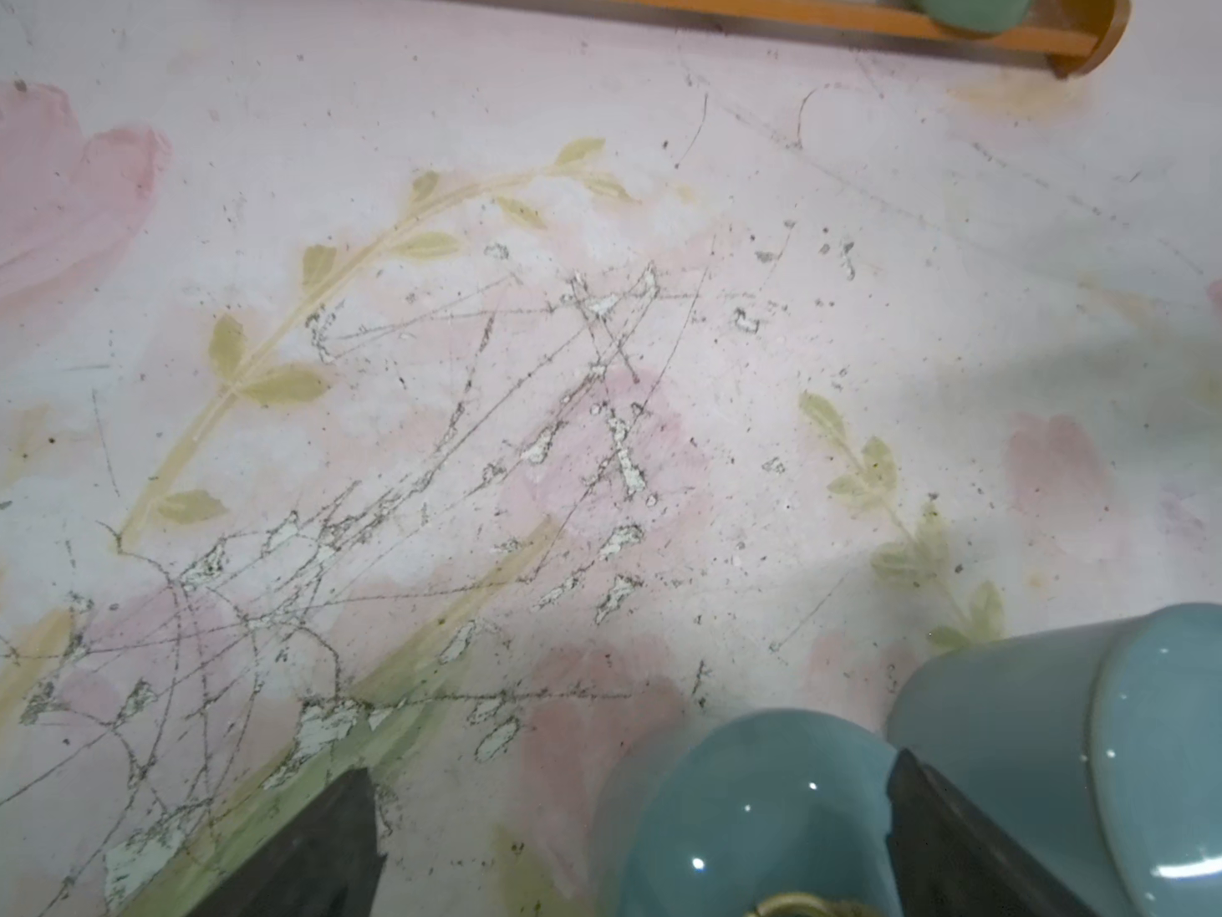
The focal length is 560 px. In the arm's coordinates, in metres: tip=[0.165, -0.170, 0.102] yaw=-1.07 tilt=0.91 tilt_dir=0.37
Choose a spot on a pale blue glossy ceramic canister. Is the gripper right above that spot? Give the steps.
Pale blue glossy ceramic canister: pixel (1129, 738)
Where the gripper would land: (589, 781)
Offset right in the image ≈ 0.105 m
Offset up in the image ≈ 0.009 m
Image right, in the arm's axes = (cos(yaw), sin(yaw)) = (cos(-1.07), sin(-1.07)) = (0.480, -0.877)
Image up, in the arm's axes = (-sin(yaw), cos(yaw)) = (0.877, 0.480)
Move = offset right × image right + offset up × image up = 0.105 × (0.480, -0.877) + 0.009 × (0.877, 0.480) = (0.058, -0.088) m
Target = tip + move = (0.165, -0.170) + (0.058, -0.088) = (0.223, -0.258) m
Length of the move = √(0.058² + (-0.088)²) = 0.105 m
Lined up (within 0.02 m)? 0.105 ≥ 0.02, so no
